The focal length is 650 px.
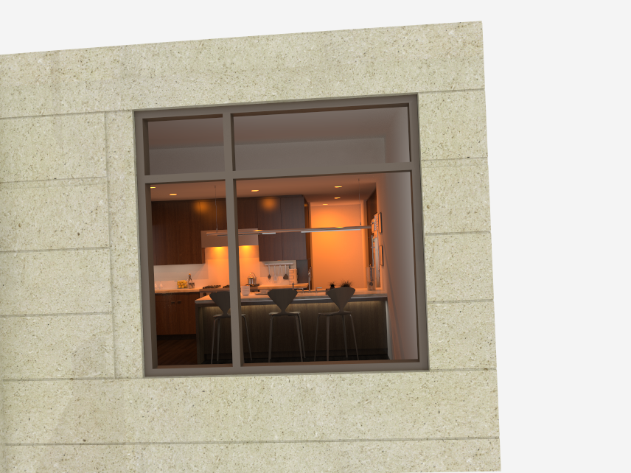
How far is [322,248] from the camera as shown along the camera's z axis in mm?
15996

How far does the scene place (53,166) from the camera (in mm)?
5341

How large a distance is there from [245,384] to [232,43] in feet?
9.02

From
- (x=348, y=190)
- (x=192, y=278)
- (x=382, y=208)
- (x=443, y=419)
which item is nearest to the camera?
(x=443, y=419)

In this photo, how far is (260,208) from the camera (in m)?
12.2

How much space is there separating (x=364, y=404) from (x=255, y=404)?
0.87 metres

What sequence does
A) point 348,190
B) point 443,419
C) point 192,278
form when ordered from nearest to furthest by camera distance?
point 443,419 → point 348,190 → point 192,278

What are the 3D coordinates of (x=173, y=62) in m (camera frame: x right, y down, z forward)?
(-1.15, -1.41, 5.28)

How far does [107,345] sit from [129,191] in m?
1.28

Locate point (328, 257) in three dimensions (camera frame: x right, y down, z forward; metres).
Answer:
(0.31, 0.51, 15.99)

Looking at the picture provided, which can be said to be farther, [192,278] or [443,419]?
[192,278]

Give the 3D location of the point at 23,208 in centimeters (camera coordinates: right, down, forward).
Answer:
(-243, -23, 536)

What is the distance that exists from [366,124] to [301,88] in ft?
8.13

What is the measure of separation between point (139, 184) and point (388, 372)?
8.33 feet

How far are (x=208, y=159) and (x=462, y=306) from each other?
4.65m

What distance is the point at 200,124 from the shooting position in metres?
7.17

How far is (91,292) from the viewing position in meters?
5.31

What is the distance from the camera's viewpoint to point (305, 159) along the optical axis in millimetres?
8658

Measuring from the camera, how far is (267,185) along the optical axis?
10160 mm

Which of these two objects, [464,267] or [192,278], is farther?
[192,278]

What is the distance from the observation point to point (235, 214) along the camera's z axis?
538cm

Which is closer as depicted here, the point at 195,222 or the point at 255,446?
the point at 255,446

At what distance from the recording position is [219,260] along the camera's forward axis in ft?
41.0
